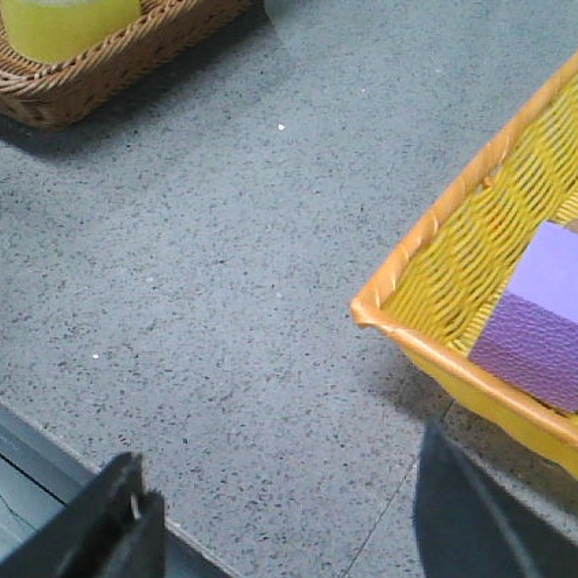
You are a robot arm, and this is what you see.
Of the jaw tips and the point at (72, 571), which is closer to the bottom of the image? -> The point at (72, 571).
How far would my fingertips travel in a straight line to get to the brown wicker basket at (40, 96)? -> Roughly 39.5 cm.
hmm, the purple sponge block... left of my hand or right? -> Right.
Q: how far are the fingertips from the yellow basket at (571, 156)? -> Roughly 42.0 cm.
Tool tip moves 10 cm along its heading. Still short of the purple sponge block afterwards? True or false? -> True.
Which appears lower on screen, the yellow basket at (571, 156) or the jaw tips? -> The jaw tips.
